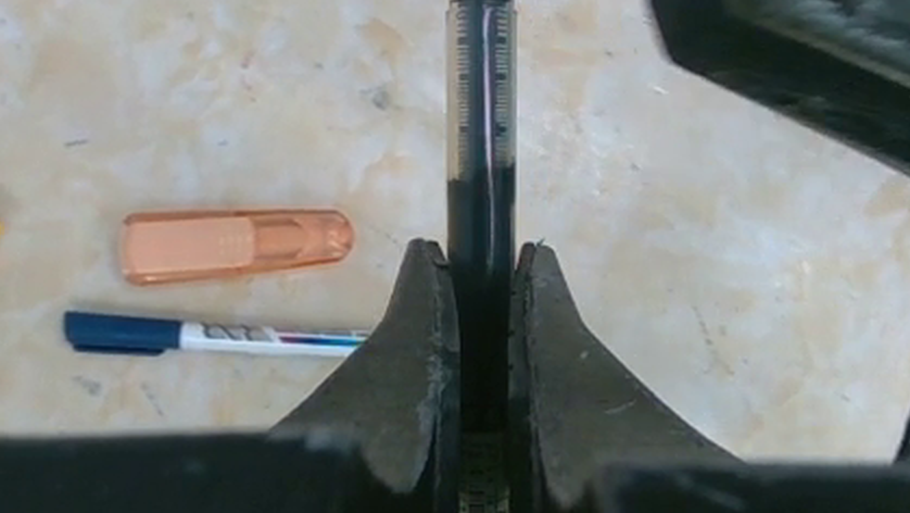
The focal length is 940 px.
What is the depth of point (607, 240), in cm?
39.4
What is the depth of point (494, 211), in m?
0.13
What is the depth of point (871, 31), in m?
0.10
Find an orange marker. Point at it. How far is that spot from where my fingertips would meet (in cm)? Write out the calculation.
Where the fingertips would meet: pixel (492, 270), depth ≈ 14.9 cm
Orange marker: pixel (198, 244), depth ≈ 34.9 cm
Ahead = object depth − fingertip depth = 34.9 − 14.9 = 20.0 cm
Right of the fingertips ≈ -10.9 cm
Down from the fingertips ≈ 1.7 cm
Straight-line distance = √(ahead² + right² + down²) = √(20.0² + (-10.9)² + 1.7²) = 22.8 cm
